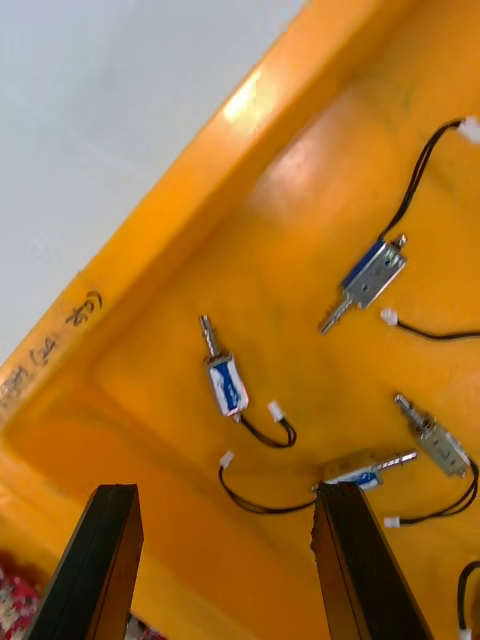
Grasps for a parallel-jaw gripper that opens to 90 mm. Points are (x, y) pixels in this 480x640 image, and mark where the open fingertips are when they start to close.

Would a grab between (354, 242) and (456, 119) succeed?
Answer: No

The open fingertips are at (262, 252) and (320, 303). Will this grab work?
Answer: No

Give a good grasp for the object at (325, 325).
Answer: [[322, 264], [382, 310]]

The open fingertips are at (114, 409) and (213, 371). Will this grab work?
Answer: No

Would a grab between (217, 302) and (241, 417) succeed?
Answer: Yes

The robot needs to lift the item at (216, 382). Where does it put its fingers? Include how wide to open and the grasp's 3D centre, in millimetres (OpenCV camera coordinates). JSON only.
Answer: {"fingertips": [[189, 370], [255, 348]], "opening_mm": 37, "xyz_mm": [-5, 26, 206]}

